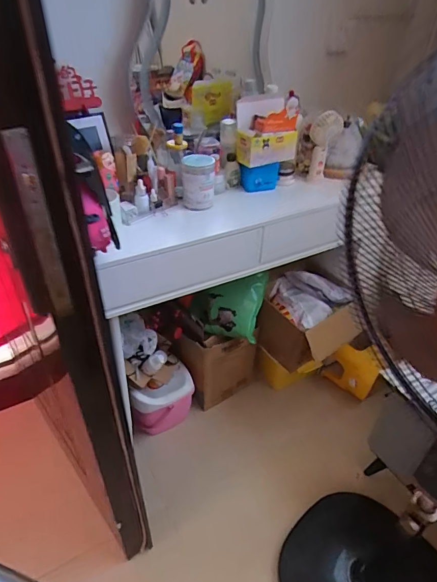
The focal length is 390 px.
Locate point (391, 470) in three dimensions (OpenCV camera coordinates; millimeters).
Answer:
(504, 524, 1167)

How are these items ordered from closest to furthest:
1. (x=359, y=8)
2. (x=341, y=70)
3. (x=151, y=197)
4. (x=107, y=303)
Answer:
(x=107, y=303) → (x=151, y=197) → (x=359, y=8) → (x=341, y=70)

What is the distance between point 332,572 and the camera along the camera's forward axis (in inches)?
39.90

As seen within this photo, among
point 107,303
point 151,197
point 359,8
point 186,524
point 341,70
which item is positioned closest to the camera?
point 107,303

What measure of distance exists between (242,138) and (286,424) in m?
0.945

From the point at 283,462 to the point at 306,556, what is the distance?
0.263 meters

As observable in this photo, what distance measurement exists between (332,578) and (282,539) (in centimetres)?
15.0

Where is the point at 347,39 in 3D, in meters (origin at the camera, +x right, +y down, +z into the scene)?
(0.435, -0.853, 1.364)

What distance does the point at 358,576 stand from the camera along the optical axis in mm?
990

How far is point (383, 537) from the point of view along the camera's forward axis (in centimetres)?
101.0

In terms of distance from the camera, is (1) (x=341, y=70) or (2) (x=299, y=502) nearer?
(2) (x=299, y=502)

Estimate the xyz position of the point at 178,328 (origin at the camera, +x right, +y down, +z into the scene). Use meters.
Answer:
(-0.124, 0.115, 1.185)

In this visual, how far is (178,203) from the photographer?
1031 mm

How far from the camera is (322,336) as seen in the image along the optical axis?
117.6 cm

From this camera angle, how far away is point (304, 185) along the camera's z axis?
1.096 metres

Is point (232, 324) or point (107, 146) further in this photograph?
point (232, 324)

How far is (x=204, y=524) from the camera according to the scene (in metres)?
1.115

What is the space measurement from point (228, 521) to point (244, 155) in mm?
1029

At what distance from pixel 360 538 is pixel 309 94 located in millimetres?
1448

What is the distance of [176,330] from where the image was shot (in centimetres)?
118.7

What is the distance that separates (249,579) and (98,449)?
531 millimetres

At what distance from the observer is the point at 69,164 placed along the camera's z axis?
494mm
